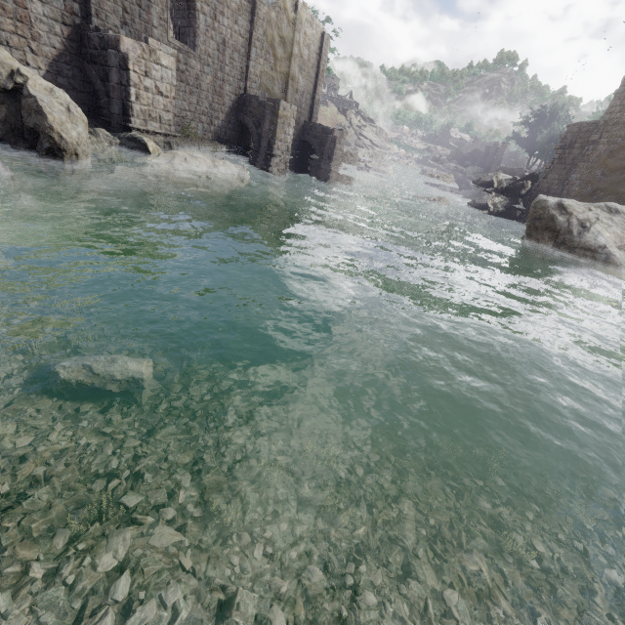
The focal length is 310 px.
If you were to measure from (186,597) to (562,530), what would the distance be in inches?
162

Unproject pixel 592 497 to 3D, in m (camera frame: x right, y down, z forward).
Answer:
(3.75, 2.48, 4.18)

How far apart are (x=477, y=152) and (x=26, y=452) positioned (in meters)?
82.4

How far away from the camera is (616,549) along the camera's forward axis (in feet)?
11.6

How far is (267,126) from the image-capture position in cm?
1995

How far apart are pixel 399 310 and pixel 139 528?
23.2 feet

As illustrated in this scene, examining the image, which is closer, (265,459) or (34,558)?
(34,558)

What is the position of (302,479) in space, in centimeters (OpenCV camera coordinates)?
(-12, 190, 355)

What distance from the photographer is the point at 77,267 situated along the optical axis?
587 centimetres

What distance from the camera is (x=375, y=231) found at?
14852mm

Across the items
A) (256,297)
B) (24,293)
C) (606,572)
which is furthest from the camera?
(256,297)

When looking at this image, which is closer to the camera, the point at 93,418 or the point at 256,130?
the point at 93,418

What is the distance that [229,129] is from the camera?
2064 cm

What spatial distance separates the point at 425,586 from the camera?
2.89 meters

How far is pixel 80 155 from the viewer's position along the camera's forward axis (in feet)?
27.9

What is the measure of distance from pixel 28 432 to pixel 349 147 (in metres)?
64.9

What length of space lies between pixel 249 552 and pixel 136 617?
891 millimetres

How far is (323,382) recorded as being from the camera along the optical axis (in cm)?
514

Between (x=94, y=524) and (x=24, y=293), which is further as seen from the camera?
(x=24, y=293)

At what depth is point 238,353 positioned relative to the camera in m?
5.16

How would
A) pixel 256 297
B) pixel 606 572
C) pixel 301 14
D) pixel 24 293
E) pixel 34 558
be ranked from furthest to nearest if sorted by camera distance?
pixel 301 14, pixel 256 297, pixel 24 293, pixel 606 572, pixel 34 558

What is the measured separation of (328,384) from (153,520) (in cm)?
292

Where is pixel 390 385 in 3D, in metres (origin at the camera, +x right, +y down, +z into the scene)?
(1.36, 1.28, 5.49)
